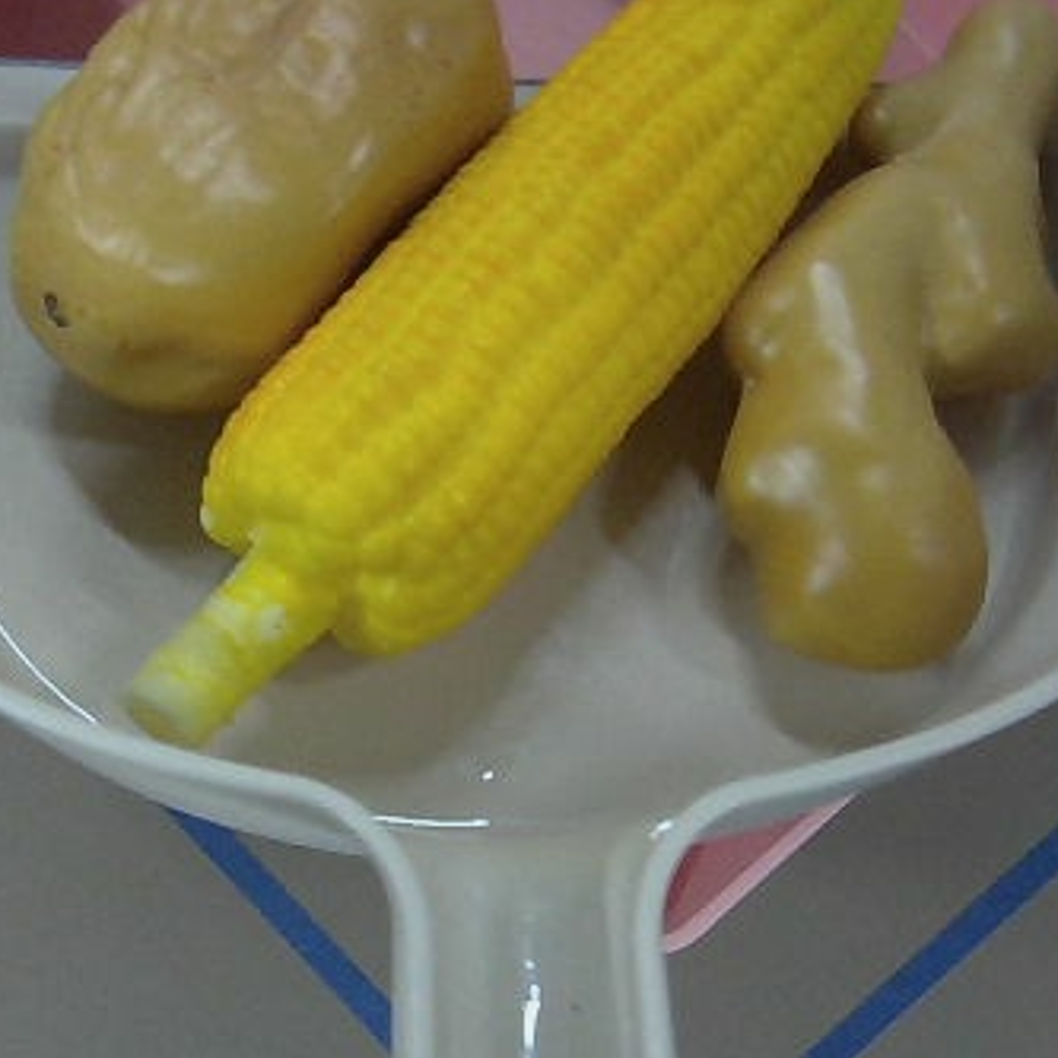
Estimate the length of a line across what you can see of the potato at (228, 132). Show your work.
Real size ≈ 5.0 cm
Opposite edges: (114, 24), (364, 259)
Size in the image = √((364 − 114)² + (259 − 24)²) = 343 px
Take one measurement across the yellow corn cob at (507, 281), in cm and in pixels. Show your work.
Real size ≈ 4.3 cm
Opposite edges: (431, 208), (644, 413)
Size in the image = √((644 − 431)² + (413 − 208)²) = 296 px
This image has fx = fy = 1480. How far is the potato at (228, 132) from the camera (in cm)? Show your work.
Distance = focal length × real size ÷ size in the image = 1480 × 5.0 ÷ 343 = 21.6 cm
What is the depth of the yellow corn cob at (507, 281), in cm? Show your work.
Distance = focal length × real size ÷ size in the image = 1480 × 4.3 ÷ 296 = 21.5 cm
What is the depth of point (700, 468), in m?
0.235
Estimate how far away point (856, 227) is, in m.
0.224
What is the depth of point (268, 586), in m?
0.201
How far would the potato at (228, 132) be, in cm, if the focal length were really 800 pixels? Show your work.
Distance = focal length × real size ÷ size in the image = 800 × 5.0 ÷ 343 = 11.7 cm
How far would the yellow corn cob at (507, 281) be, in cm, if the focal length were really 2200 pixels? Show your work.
Distance = focal length × real size ÷ size in the image = 2200 × 4.3 ÷ 296 = 32.0 cm
